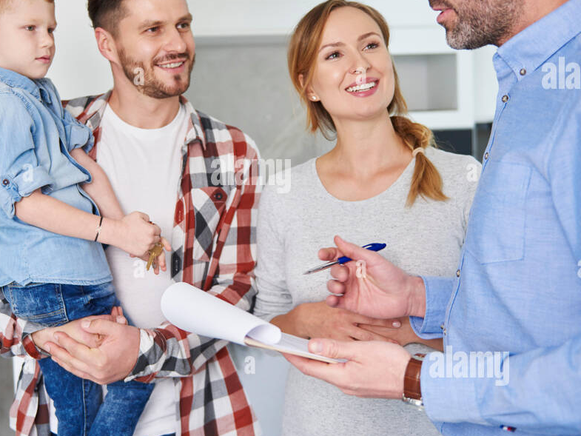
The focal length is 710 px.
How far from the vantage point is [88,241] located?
138 cm

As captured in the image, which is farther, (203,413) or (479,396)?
(203,413)

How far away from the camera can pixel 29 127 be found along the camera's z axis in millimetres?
1288

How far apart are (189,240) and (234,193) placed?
0.15m

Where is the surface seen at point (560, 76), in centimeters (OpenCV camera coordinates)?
(36, -19, 97)

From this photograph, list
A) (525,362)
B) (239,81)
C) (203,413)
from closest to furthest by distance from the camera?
(525,362) → (203,413) → (239,81)

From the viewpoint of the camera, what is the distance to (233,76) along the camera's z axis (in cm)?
349

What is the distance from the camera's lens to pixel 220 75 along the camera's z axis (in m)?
3.48

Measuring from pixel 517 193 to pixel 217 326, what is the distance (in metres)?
0.49

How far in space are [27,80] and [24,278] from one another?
1.24ft

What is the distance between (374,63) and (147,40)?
49cm

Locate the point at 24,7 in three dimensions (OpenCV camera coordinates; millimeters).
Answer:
(-501, -397, 1314)

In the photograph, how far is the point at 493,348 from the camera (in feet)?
3.37

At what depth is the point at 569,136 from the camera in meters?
0.91

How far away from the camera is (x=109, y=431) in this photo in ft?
4.61

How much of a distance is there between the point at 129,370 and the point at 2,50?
0.66 m

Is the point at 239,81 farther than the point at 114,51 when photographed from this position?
Yes

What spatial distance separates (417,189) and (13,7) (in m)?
0.87

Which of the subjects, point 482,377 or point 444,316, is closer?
point 482,377

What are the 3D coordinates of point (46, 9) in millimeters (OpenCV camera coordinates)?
(-470, -401, 1341)

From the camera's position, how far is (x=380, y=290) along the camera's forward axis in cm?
135

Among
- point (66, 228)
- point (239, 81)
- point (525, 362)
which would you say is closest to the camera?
point (525, 362)

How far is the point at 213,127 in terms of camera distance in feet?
5.29
